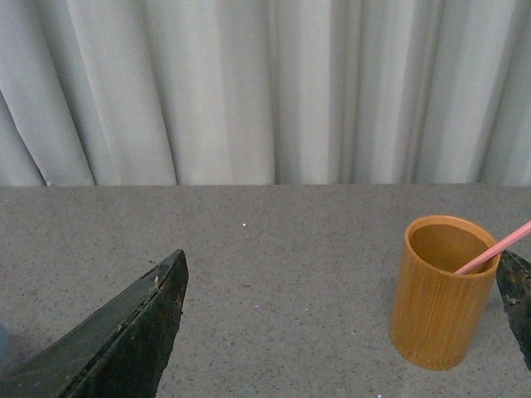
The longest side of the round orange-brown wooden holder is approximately 14.9 centimeters.
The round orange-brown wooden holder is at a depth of 32.3 centimeters.
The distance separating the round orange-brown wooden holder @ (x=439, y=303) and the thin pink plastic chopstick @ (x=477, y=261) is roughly 4.9 centimeters.
